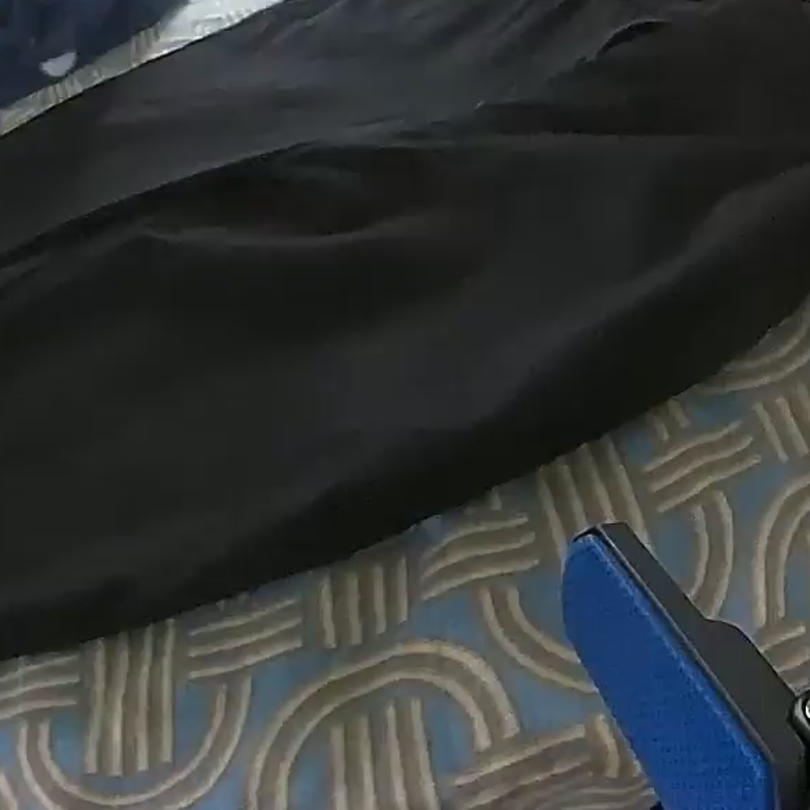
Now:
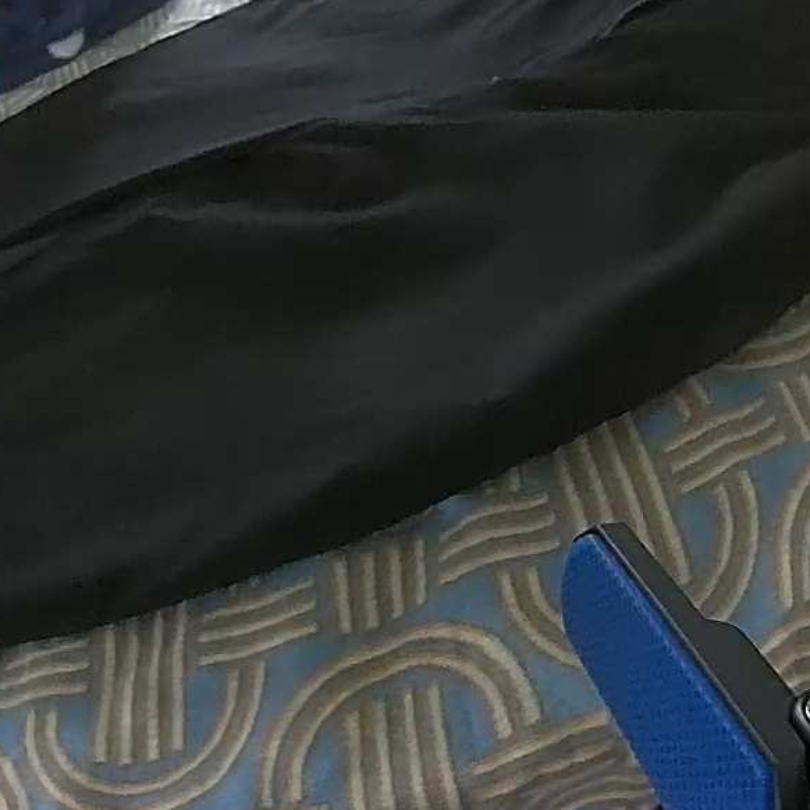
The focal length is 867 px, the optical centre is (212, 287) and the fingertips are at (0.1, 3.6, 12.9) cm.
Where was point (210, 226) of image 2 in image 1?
[201, 248]
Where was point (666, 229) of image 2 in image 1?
[649, 252]
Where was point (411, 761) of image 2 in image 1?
[393, 774]
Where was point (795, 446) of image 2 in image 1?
[771, 466]
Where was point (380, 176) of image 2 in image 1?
[367, 199]
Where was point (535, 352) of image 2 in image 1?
[518, 376]
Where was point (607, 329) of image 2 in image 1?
[588, 353]
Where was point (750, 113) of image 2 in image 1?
[732, 139]
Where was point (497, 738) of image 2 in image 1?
[476, 750]
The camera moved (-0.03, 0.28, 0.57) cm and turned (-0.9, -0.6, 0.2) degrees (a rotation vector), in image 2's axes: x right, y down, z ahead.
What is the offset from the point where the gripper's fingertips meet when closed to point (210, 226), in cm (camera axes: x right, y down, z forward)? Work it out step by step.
Same point in image 1: (201, 248)
Lens distortion: small
With the camera's turn undone = (201, 248) rotated by (0.9, 0.6, -0.2) degrees = (210, 234)
Disparity in y = 234 - 226 = 8 px, too small to triangulate
Depth ≈ 32.6 cm
Right of the camera = (x - centre x) · depth / focal length = (210 - 212) · 32.6 / 867 = -0.1 cm
Down from the camera = (y - centre y) · depth / focal length = (226 - 287) · 32.6 / 867 = -2.3 cm
From the fingertips = (right, down, depth) - fingertips = (-0.1, -2.3, 32.6) - (0.1, 3.6, 12.9) = (-0.2, -5.9, 19.7) cm
Between the fingers? no
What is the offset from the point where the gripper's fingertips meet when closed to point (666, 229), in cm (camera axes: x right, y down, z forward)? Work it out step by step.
Same point in image 1: (649, 252)
Lens distortion: too large to triangulate
Depth ≈ 23.5 cm
Right of the camera ≈ 13.7 cm
Down from the camera ≈ -1.7 cm
From the fingertips = (right, down, depth) - fingertips = (13.7, -1.7, 23.5) - (0.1, 3.6, 12.9) = (13.6, -5.3, 10.6) cm
Between the fingers? no
